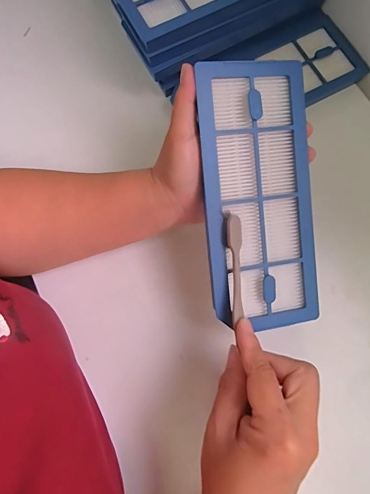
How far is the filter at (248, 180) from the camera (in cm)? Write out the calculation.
Edge pixels: (247, 60), (265, 330)
Real span ≈ 21.0 cm
Span in pixels = √((265 − 247)² + (330 − 60)²) = 271 px
Focal length ≈ 350 px
Distance = focal length × real span ÷ span in pixels = 350 × 21.0 ÷ 271 = 27.1 cm
